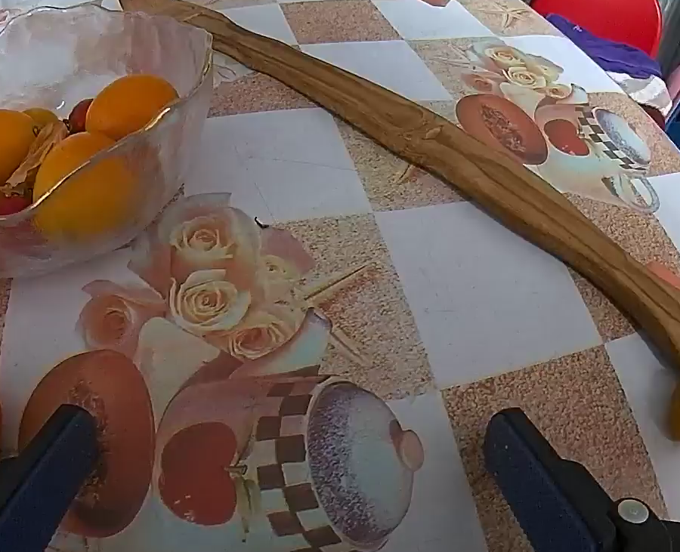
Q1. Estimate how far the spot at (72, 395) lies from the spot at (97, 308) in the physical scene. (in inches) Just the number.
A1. 1.1

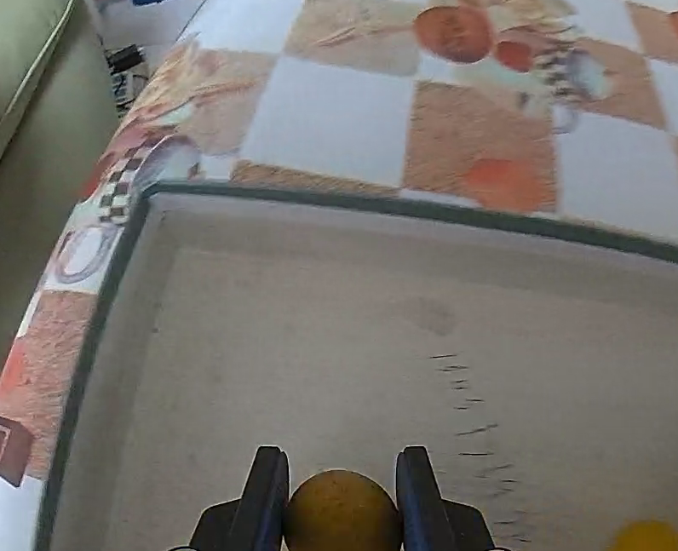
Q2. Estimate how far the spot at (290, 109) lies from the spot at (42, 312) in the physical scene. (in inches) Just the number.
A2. 5.0

